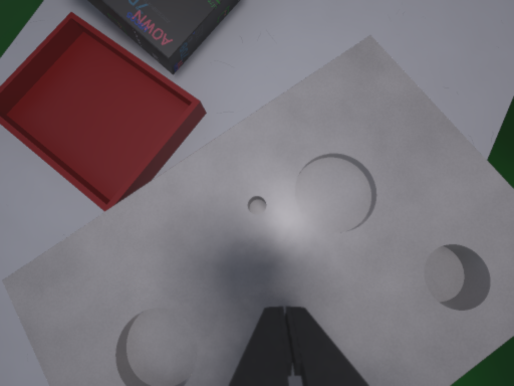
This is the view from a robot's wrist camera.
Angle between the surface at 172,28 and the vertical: 70 degrees
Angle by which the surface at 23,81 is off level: 90 degrees
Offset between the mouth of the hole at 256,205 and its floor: 1.1 centimeters
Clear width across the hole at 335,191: 3.8 centimeters
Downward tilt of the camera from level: 79 degrees
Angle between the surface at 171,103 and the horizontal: 0 degrees
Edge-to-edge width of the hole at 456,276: 2.7 centimeters
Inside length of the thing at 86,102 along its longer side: 10.3 centimeters
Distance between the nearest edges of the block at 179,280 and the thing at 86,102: 0.6 centimeters
